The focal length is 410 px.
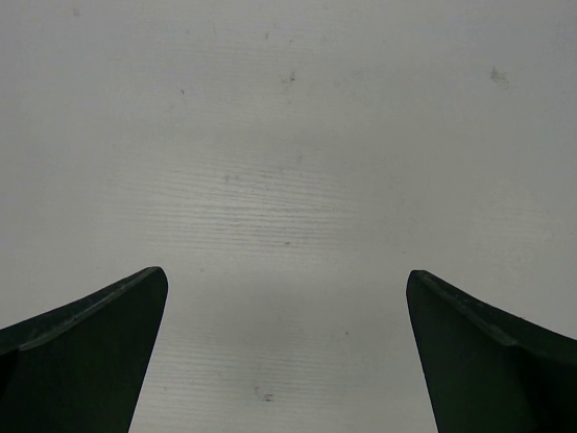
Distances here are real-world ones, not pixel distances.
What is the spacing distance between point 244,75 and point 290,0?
79mm

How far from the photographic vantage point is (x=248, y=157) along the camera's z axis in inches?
13.87

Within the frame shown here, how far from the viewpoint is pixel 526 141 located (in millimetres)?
371

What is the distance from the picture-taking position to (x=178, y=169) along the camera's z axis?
0.35 m

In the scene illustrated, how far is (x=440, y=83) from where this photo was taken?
0.37 meters

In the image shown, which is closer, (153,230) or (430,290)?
(430,290)

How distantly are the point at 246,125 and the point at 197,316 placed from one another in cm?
16.7

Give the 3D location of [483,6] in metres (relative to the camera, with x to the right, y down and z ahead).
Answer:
(0.183, -0.196, 0.378)

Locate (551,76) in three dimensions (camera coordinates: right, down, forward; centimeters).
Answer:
(24.9, -13.3, 37.9)

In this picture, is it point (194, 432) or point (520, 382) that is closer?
point (520, 382)

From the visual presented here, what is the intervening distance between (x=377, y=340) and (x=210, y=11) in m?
0.32

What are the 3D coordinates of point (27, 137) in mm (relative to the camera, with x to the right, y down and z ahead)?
(-215, -65, 342)

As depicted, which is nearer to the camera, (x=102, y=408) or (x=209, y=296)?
(x=102, y=408)

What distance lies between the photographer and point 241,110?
0.35m

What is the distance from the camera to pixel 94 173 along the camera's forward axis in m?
0.34

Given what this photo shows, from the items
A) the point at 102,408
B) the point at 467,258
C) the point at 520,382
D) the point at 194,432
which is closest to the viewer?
the point at 520,382

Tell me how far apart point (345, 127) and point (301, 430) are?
26.1cm

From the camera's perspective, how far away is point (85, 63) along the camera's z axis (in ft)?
1.15

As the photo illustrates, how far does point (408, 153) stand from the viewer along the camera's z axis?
0.36 m

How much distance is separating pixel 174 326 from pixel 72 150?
168 mm

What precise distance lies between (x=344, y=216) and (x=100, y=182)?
0.21 m

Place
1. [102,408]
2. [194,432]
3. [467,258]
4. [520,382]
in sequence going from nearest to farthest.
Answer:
1. [520,382]
2. [102,408]
3. [194,432]
4. [467,258]

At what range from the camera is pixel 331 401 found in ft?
1.11
